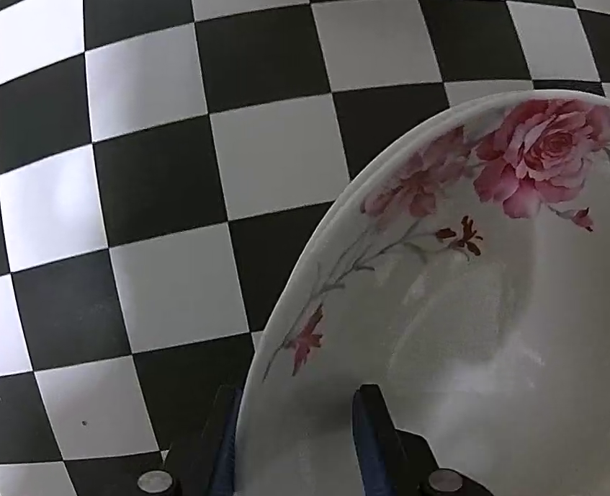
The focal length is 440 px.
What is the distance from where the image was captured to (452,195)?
119mm

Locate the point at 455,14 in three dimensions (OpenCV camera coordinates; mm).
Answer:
(60, -94, 153)

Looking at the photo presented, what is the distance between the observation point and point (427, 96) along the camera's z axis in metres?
0.152

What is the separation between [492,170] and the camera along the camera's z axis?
0.120m

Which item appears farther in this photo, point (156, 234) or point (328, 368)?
point (156, 234)

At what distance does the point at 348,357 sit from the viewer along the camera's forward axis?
0.121 meters

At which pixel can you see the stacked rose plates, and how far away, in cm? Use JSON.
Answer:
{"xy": [501, 312], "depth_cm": 14.2}

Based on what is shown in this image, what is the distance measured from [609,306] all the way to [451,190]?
94 mm

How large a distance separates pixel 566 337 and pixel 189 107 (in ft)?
0.538

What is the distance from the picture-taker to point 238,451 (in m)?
0.090

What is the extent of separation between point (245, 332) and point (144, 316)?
36 millimetres

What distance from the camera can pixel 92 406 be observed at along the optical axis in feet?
0.469

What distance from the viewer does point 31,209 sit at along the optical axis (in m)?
0.140

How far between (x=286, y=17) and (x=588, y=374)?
18.2 cm

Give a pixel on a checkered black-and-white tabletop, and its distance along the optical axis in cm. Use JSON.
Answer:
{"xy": [19, 195], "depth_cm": 13.9}

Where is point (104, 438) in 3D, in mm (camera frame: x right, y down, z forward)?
(-76, 71, 143)

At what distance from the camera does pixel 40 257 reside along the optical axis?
0.141 meters

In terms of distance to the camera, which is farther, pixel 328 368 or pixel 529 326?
pixel 529 326

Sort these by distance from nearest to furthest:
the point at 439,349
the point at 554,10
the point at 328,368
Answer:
1. the point at 328,368
2. the point at 439,349
3. the point at 554,10
